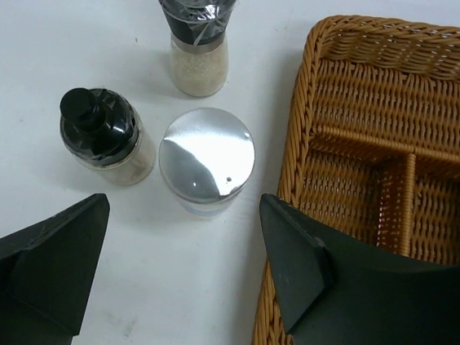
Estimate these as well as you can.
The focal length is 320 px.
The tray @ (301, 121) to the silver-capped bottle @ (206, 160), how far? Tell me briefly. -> About 135 millimeters.
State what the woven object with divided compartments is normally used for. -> It is normally used for holding and sorting small items.
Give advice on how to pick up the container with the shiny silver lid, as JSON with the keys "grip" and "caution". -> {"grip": "close the fingers evenly around the sides of the lid", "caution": "keep it upright and avoid knocking the neighbouring containers"}
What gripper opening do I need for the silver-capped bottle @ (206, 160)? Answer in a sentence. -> I'd put it at 57 millimeters.
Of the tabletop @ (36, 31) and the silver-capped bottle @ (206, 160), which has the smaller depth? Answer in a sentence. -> The silver-capped bottle sits closer.
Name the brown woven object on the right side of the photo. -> A wicker basket
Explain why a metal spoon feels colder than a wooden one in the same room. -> Metal conducts heat away from your hand faster than wood does.
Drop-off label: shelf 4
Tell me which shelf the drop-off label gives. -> The drop-off label gives shelf 4.
